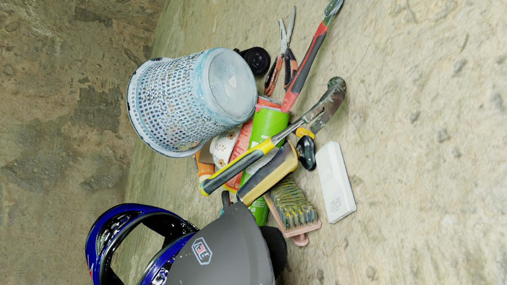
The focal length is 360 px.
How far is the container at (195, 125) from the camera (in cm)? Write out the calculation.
Edge pixels: (195, 106), (195, 144)
Physical span parallel to the image plane ≈ 12.5 cm
Span in the image = 144 − 106 = 38 px
Distance from the camera = focal length × physical span / span in the image = 360 × 12.5 / 38 = 118.4 cm
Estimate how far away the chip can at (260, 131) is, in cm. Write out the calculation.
Edge pixels: (280, 110), (256, 222)
Physical span parallel to the image plane ≈ 22.2 cm
Span in the image = √((280 − 256)² + (222 − 110)²) = 115 px
Distance from the camera = focal length × physical span / span in the image = 360 × 22.2 / 115 = 69.5 cm
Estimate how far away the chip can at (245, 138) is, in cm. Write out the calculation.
Edge pixels: (271, 98), (224, 188)
Physical span parallel to the image plane ≈ 22.0 cm
Span in the image = √((271 − 224)² + (188 − 98)²) = 102 px
Distance from the camera = focal length × physical span / span in the image = 360 × 22.0 / 102 = 77.6 cm
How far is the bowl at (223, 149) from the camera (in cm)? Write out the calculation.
Edge pixels: (233, 127), (218, 169)
Physical span parallel to the image plane ≈ 10.4 cm
Span in the image = √((233 − 218)² + (169 − 127)²) = 45 px
Distance from the camera = focal length × physical span / span in the image = 360 × 10.4 / 45 = 83.2 cm
